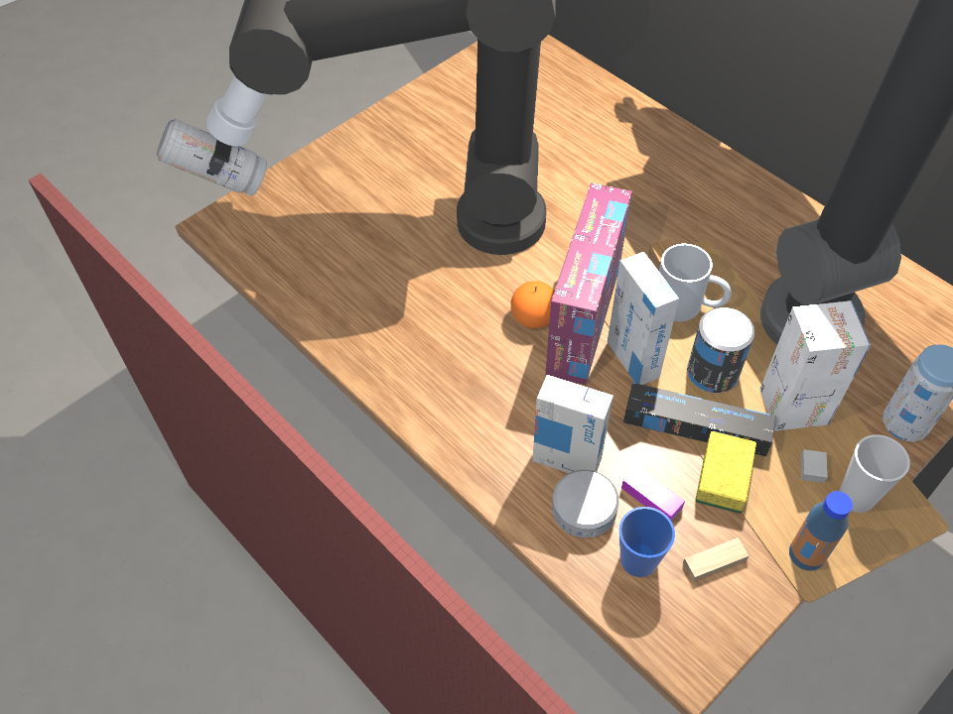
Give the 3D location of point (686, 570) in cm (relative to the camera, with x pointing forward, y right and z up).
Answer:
(125.7, 26.6, -27.1)

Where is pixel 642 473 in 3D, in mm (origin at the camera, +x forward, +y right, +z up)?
(1312, 220, -154)

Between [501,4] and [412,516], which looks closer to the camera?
[501,4]

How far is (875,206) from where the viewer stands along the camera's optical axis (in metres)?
1.211

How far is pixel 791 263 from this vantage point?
136.2 centimetres

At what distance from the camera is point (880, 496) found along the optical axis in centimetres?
125.0

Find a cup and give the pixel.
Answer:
[878, 463]

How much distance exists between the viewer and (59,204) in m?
1.349

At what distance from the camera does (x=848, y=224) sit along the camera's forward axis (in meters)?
1.252

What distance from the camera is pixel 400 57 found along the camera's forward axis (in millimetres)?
2922

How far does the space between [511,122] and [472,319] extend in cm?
29.8

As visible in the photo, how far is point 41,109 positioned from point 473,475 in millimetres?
2097

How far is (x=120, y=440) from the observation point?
7.138 ft

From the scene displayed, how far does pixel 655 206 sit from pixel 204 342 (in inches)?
30.71

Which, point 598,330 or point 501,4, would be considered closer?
point 501,4

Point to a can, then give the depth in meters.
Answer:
(585,503), 1.274 meters

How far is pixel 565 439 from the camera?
127.3 centimetres

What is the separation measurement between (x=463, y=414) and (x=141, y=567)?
0.959 m

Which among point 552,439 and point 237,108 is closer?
point 552,439
